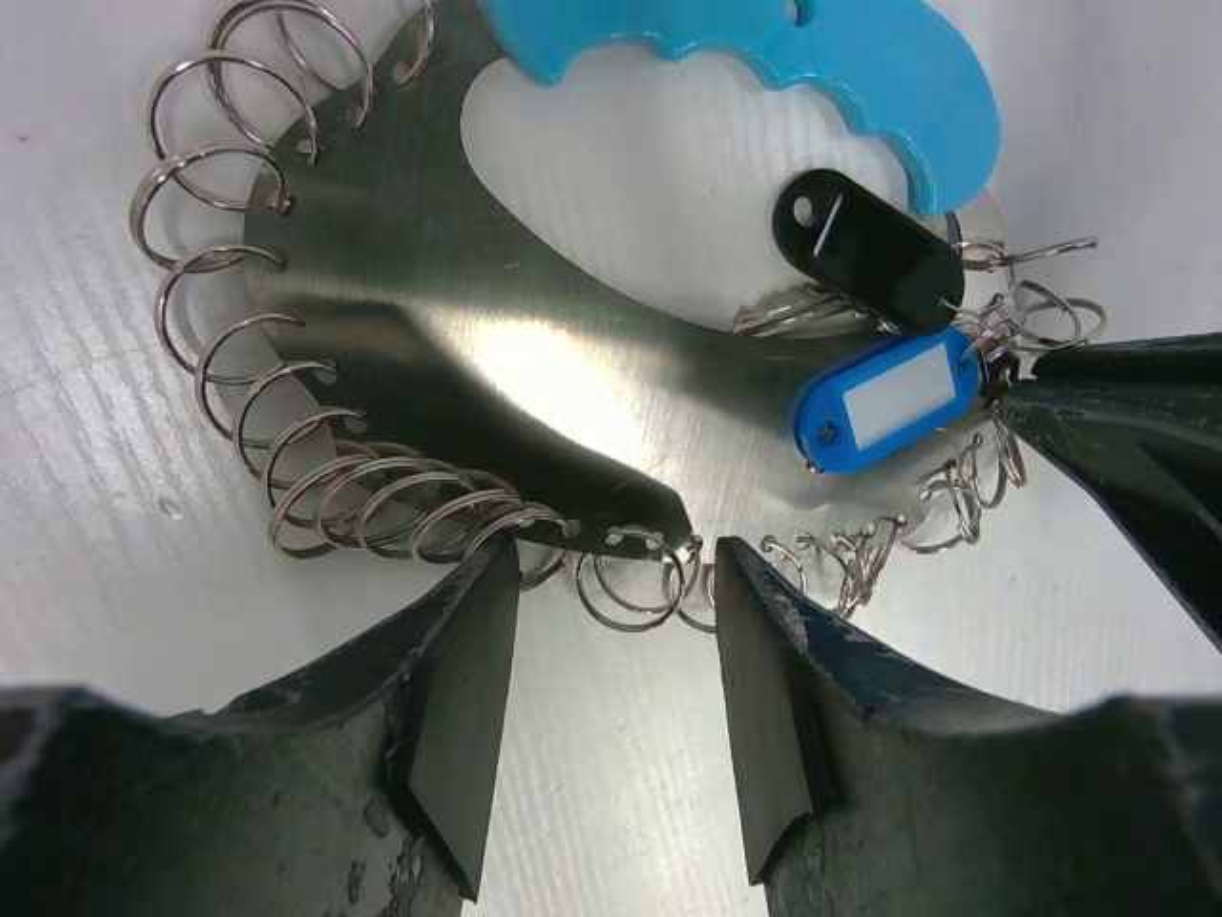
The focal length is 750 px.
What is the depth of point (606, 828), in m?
0.183
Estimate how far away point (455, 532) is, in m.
0.142
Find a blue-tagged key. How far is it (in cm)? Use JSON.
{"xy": [909, 386], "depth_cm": 16.8}
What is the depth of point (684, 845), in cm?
19.5
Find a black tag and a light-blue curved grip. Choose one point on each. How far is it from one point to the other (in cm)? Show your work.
Black tag: at (837, 234), depth ≈ 15.6 cm
Light-blue curved grip: at (898, 67), depth ≈ 14.9 cm
Gap across the image ≈ 3.4 cm
Depth gap = 15.6 − 14.9 = 0.7 cm
Total distance = √(gap across the image² + depth gap²) = √(3.4² + 0.7²) = 3.5 cm
